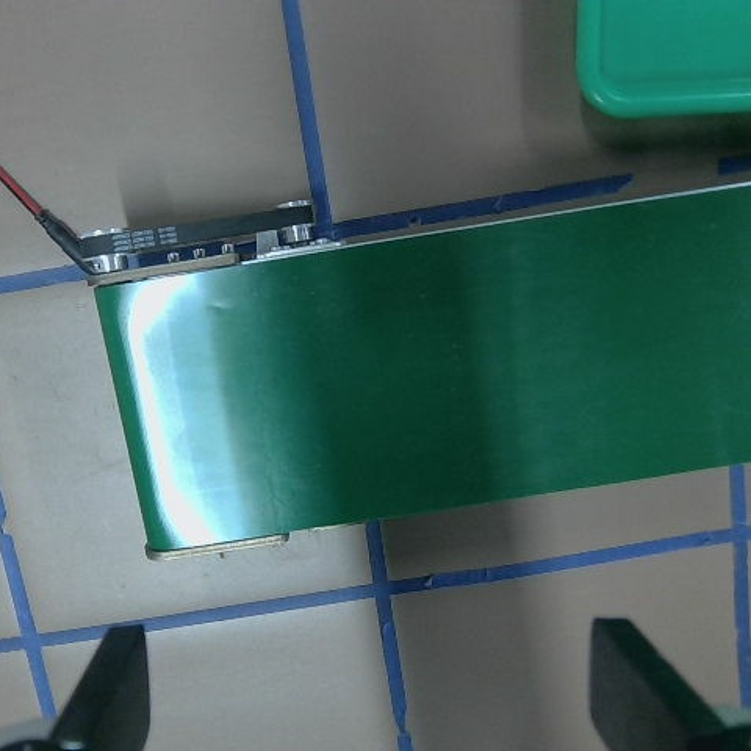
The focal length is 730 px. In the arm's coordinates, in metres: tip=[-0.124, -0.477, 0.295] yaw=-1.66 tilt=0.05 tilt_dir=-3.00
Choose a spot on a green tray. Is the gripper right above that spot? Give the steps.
Green tray: at (651, 55)
Spot straight below the gripper: (327, 417)
Error right in the picture: about 0.192 m
Error up in the picture: about 0.197 m
Picture right, in the arm's axes = (cos(yaw), sin(yaw)) = (cos(-1.66), sin(-1.66)) = (-0.089, -0.996)
Picture up, in the arm's axes = (-sin(yaw), cos(yaw)) = (0.996, -0.089)
Move = error right * picture right + error up * picture up = 0.192 * (-0.089, -0.996) + 0.197 * (0.996, -0.089) = (0.179, -0.209) m
New position = tip + move = (-0.124, -0.477) + (0.179, -0.209) = (0.055, -0.686) m
Length of the move = sqrt(0.179^2 + (-0.209)^2) = 0.275 m
Lined up (within 0.02 m)? 0.275 >= 0.02, so no
